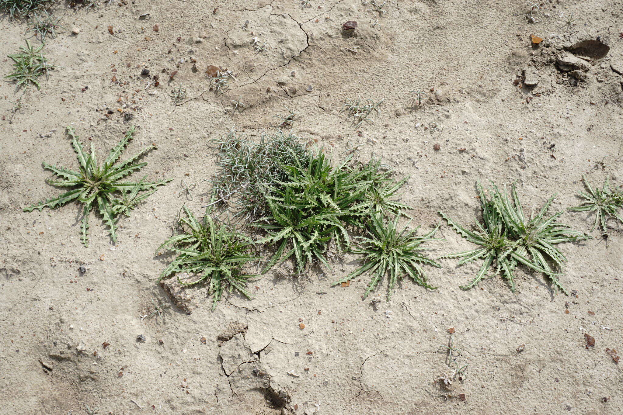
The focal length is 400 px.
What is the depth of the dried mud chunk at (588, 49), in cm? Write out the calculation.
Endpoints: (568, 50), (609, 47)
Real size ≈ 33.6 cm
Apparent size = √((609 - 568)² + (50 - 47)²) = 41 px
Depth = focal length × real size / apparent size = 400 × 33.6 / 41 = 327.8 cm
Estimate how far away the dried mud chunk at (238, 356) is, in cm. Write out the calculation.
Endpoints: (225, 373), (256, 355)
Real size ≈ 21.7 cm
Apparent size = √((256 - 225)² + (373 - 355)²) = 36 px
Depth = focal length × real size / apparent size = 400 × 21.7 / 36 = 241.1 cm
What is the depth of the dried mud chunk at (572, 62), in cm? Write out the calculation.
Endpoints: (558, 56), (587, 70)
Real size ≈ 25.5 cm
Apparent size = √((587 - 558)² + (70 - 56)²) = 32 px
Depth = focal length × real size / apparent size = 400 × 25.5 / 32 = 318.8 cm
